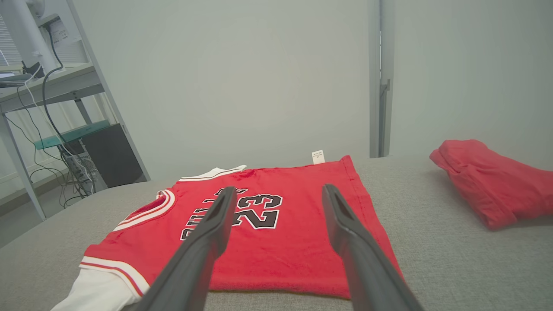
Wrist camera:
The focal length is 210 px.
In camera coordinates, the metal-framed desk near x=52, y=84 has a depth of 0.902 metres.
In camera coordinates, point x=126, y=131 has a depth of 0.874 metres.
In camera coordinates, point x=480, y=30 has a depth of 0.546 metres.
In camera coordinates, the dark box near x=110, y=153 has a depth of 1.527 metres.
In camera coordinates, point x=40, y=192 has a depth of 1.922 metres.
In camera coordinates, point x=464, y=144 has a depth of 0.320 metres.
